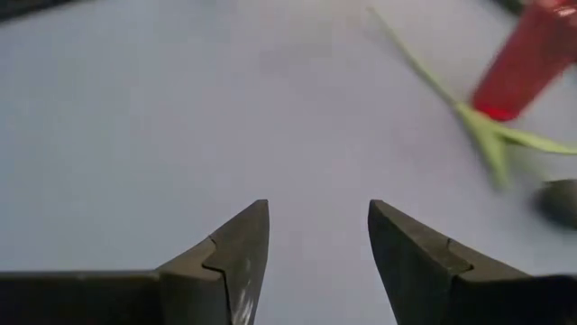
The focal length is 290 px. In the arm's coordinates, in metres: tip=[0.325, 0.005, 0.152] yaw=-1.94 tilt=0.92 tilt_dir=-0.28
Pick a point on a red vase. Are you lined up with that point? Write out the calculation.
Red vase: at (527, 63)
Where the gripper would land if lowered straight down: (326, 286)
Error right in the image ≈ 0.179 m
Error up in the image ≈ 0.159 m
Image right, in the arm's axes = (cos(yaw), sin(yaw)) = (cos(-1.94), sin(-1.94)) = (-0.361, -0.933)
Image up, in the arm's axes = (-sin(yaw), cos(yaw)) = (0.933, -0.361)
Move = error right · image right + error up · image up = 0.179 · (-0.361, -0.933) + 0.159 · (0.933, -0.361) = (0.084, -0.224) m
New position = tip + move = (0.325, 0.005) + (0.084, -0.224) = (0.409, -0.219) m
Length of the move = √(0.084² + (-0.224)²) = 0.239 m
Lined up (within 0.02 m)? 0.239 ≥ 0.02, so no
